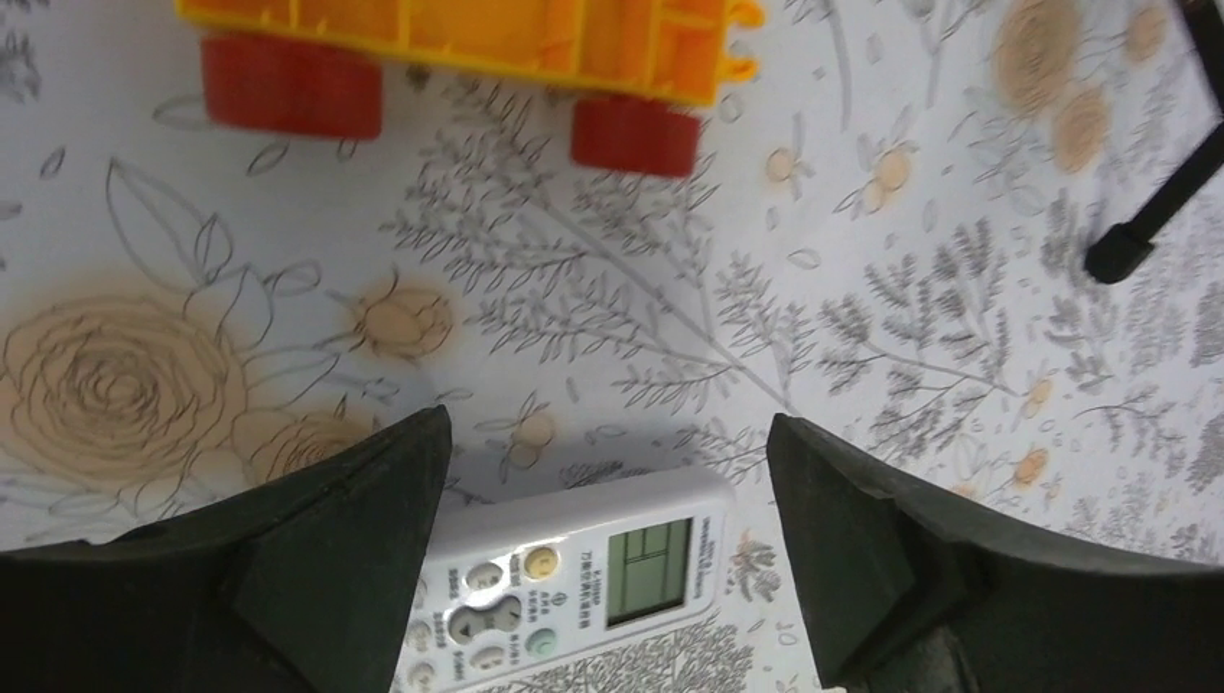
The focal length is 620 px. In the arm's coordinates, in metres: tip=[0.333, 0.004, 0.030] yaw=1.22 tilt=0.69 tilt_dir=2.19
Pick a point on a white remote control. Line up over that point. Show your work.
White remote control: at (563, 571)
Going straight down, the gripper lands at: (574, 401)
Error right in the picture ≈ -0.011 m
Error up in the picture ≈ -0.036 m
Picture right, in the arm's axes = (cos(yaw), sin(yaw)) = (cos(1.22), sin(1.22)) = (0.344, 0.939)
Picture up, in the arm's axes = (-sin(yaw), cos(yaw)) = (-0.939, 0.344)
Move = error right × picture right + error up × picture up = -0.011 × (0.344, 0.939) + (-0.036) × (-0.939, 0.344) = (0.030, -0.023) m
Target = tip + move = (0.333, 0.004) + (0.030, -0.023) = (0.363, -0.019) m
Length of the move = √(0.030² + (-0.023)²) = 0.038 m
Lined up before moving (within 0.02 m)? 0.038 ≥ 0.02, so no
